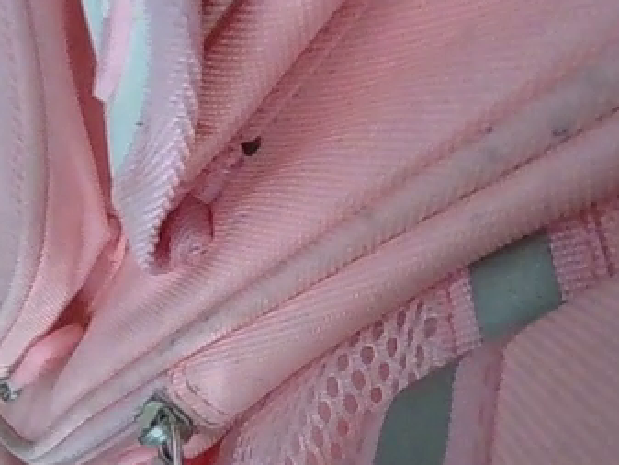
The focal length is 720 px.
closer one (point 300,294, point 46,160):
Point 300,294.
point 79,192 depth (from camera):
7 inches.
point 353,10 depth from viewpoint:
5 inches.
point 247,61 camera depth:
5 inches.
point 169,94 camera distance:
5 inches.
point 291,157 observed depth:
5 inches.
